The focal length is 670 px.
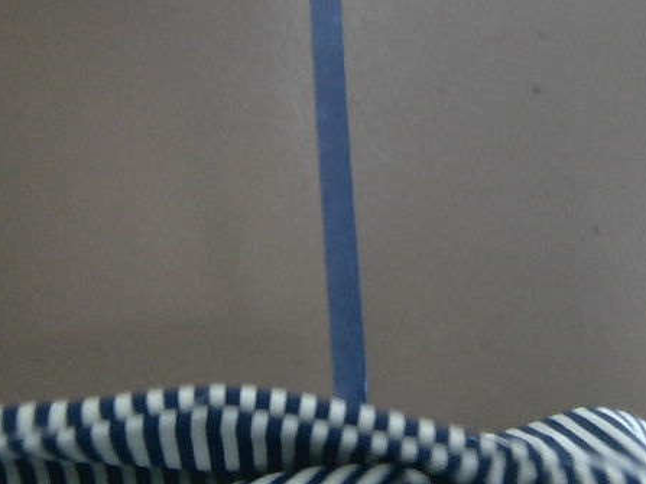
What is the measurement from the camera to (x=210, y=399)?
0.619 feet

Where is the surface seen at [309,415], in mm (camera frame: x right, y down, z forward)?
(-3, 47, 184)

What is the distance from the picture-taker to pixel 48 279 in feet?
0.88

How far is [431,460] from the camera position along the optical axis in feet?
0.59

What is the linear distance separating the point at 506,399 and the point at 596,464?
11.5 cm

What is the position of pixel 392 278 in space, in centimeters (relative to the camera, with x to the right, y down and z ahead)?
(3.1, 1.6, 29.9)

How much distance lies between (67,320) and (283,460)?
0.398ft

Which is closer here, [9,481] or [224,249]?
[9,481]

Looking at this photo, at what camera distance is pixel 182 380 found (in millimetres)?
268

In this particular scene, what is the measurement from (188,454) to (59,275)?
0.11m

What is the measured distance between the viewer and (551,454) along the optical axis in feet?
0.60

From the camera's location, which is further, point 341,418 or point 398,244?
point 398,244

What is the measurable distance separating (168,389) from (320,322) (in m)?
0.07

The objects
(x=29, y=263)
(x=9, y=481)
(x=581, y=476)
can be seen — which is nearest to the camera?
(x=581, y=476)

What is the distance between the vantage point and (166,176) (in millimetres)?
291

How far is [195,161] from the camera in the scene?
0.968 ft

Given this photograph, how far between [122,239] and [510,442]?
17.4 cm

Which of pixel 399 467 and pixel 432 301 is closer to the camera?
pixel 399 467

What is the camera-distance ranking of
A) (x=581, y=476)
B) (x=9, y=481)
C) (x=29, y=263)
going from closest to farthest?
(x=581, y=476)
(x=9, y=481)
(x=29, y=263)

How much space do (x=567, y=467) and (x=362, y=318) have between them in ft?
0.41

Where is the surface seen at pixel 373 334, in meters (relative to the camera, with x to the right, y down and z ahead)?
(0.022, 0.040, 0.291)

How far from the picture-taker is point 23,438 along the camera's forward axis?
0.639 ft

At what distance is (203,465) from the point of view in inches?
7.54
